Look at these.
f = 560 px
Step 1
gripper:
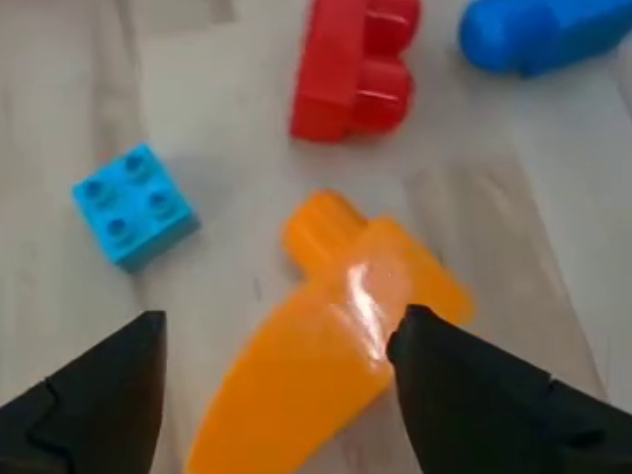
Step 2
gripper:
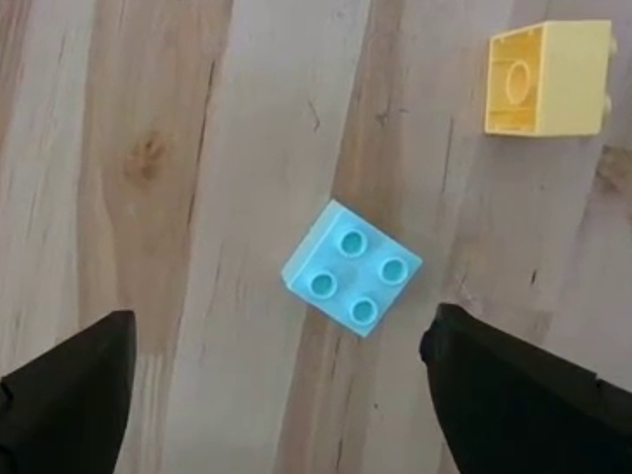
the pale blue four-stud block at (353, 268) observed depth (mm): 183
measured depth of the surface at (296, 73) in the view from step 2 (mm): 187
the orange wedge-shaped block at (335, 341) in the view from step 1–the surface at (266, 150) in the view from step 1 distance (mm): 84
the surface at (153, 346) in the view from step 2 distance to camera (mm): 198
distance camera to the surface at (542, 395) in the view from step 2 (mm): 76
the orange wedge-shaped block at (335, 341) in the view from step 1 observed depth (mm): 164
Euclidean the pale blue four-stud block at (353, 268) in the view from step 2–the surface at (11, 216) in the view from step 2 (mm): 117
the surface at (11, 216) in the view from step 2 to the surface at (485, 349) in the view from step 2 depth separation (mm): 90
